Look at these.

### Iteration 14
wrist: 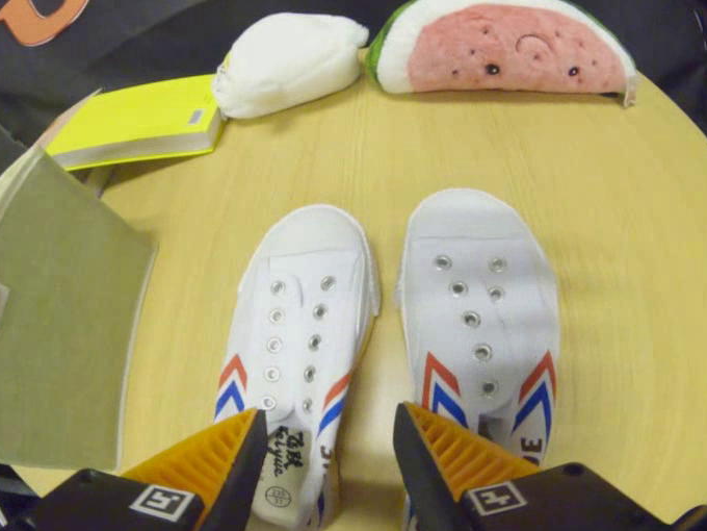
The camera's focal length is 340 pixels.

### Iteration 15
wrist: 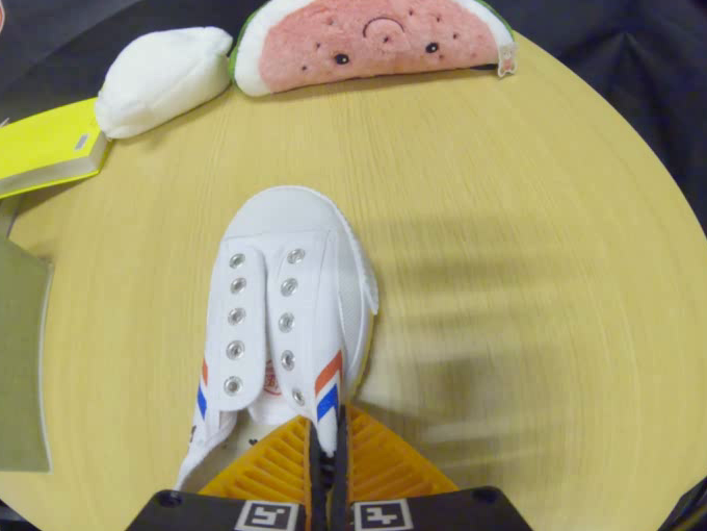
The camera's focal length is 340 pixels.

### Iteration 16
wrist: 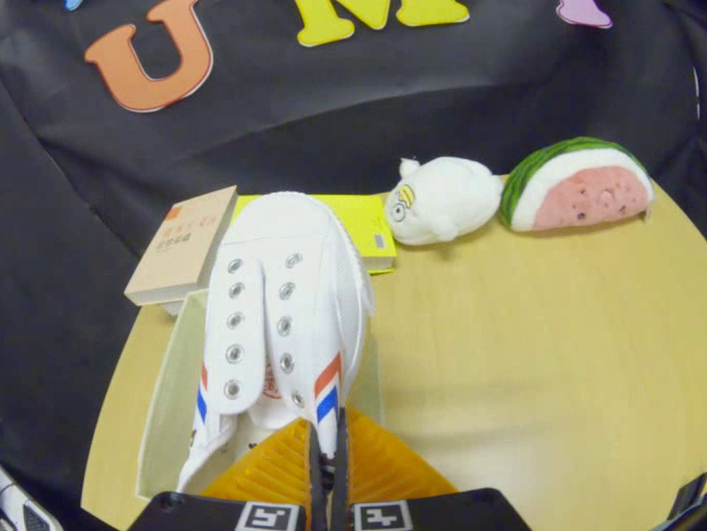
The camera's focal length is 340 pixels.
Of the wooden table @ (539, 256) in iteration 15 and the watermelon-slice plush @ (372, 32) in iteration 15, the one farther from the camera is the watermelon-slice plush.
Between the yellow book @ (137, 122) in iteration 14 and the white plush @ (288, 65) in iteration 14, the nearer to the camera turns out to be the white plush.
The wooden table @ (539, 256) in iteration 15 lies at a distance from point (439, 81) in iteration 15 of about 9.3 inches.
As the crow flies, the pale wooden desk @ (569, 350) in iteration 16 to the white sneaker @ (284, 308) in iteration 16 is 14.9 inches.
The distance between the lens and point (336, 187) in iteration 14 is 10.8 inches.
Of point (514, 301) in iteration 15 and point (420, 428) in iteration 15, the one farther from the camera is point (514, 301) in iteration 15.
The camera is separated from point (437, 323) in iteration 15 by 7.4 inches.
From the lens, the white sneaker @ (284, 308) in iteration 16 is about 5.8 inches away.
